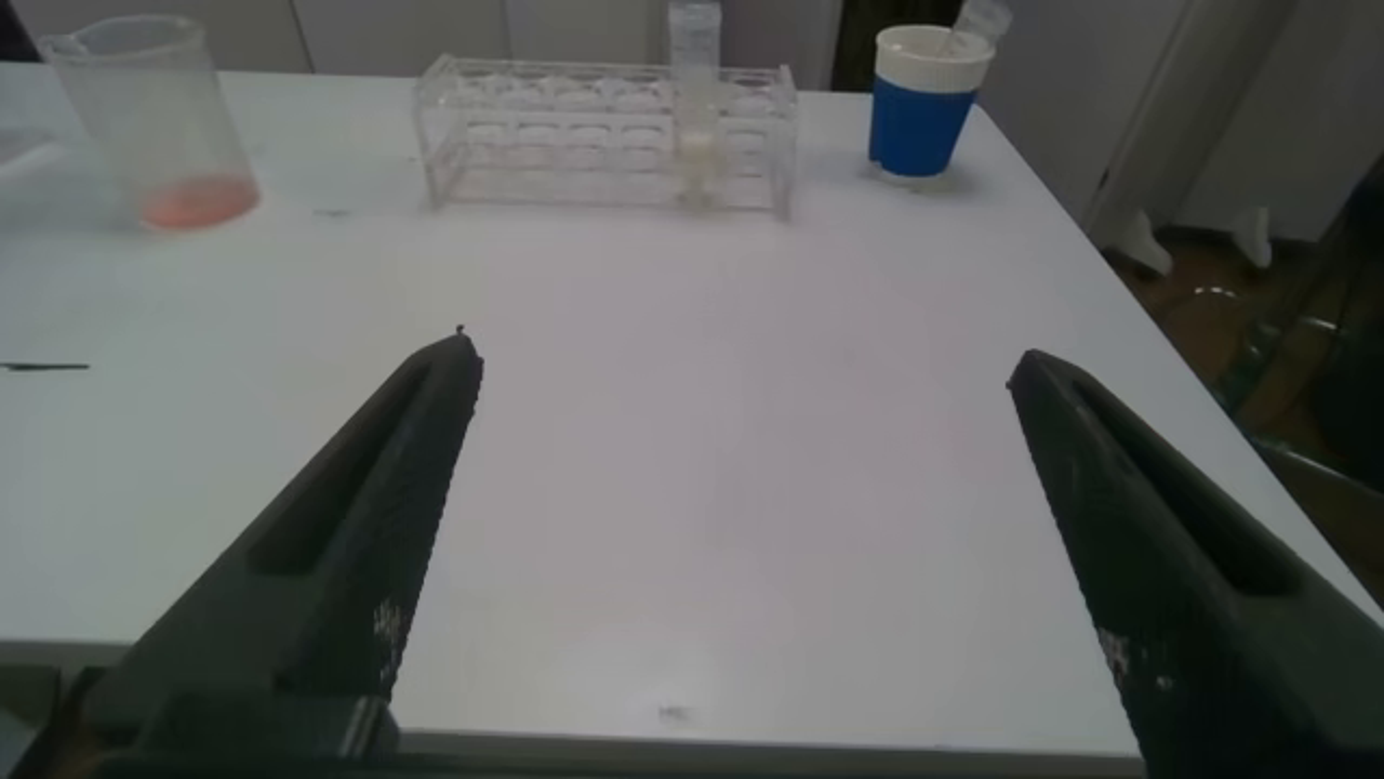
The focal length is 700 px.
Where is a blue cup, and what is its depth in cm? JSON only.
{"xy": [930, 61], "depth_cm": 44.3}
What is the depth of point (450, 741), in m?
0.216
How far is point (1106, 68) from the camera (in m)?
1.361
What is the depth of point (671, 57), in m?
0.424
